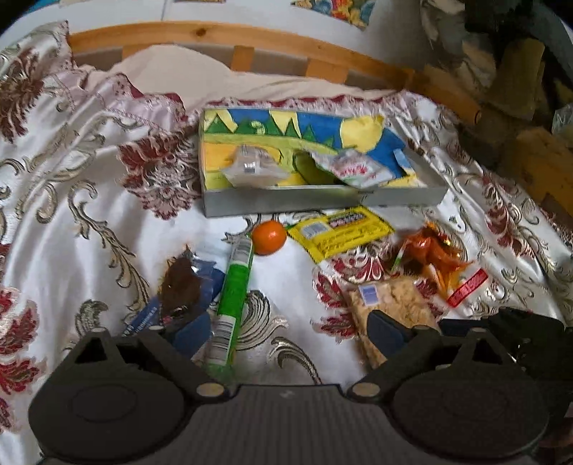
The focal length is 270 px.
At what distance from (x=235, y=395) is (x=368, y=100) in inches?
26.92

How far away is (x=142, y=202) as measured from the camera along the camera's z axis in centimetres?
24.8

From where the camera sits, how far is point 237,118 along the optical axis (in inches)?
16.54

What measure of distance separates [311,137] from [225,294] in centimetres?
35.9

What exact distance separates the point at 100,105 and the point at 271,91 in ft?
1.11

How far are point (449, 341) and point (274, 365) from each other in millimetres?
127

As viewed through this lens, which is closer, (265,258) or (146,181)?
(265,258)

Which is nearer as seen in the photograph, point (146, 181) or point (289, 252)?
point (289, 252)

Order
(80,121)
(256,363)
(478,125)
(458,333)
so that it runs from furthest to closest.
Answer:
(478,125) → (80,121) → (458,333) → (256,363)

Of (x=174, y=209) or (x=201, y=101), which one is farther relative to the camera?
(x=201, y=101)

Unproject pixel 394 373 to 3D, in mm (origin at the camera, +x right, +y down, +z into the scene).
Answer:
(30, 35, 66)

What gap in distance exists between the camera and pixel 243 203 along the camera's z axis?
0.879ft

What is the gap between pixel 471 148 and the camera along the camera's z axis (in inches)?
15.86

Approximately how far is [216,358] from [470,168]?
538mm

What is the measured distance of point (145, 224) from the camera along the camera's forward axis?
0.23 meters

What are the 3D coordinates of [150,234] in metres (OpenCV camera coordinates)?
(-0.129, -0.013, 0.225)

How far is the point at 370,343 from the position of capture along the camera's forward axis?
0.19 m

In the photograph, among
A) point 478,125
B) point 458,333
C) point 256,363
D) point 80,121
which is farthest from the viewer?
point 478,125

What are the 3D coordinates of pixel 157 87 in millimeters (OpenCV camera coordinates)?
(-238, -293, 374)

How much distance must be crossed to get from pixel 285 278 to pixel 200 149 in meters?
0.23

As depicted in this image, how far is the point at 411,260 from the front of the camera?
28.9 cm

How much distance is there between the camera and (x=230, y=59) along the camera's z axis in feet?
1.59

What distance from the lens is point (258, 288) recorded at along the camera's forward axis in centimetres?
20.9
